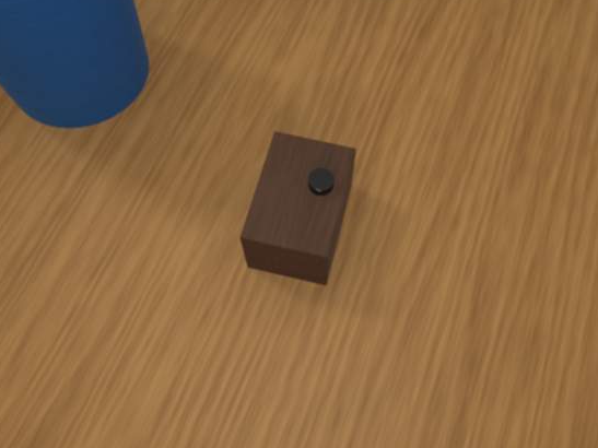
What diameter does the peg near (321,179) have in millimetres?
15
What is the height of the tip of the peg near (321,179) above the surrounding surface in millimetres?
6
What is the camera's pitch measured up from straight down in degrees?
25
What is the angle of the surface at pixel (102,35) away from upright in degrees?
3
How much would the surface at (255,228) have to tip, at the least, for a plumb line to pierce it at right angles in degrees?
0
